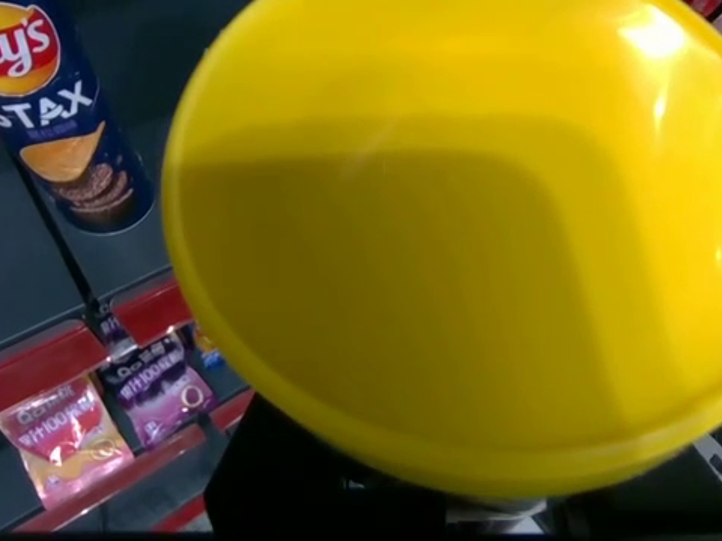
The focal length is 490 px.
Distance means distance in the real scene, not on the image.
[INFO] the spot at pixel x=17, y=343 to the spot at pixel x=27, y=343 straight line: 6 millimeters
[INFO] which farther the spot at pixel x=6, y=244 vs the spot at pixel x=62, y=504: The spot at pixel x=62, y=504
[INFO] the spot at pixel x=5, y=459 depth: 682 millimeters
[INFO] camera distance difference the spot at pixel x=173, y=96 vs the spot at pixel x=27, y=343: 104 millimeters
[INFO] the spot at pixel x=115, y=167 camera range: 335 millimeters
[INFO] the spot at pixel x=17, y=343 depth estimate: 344 millimeters
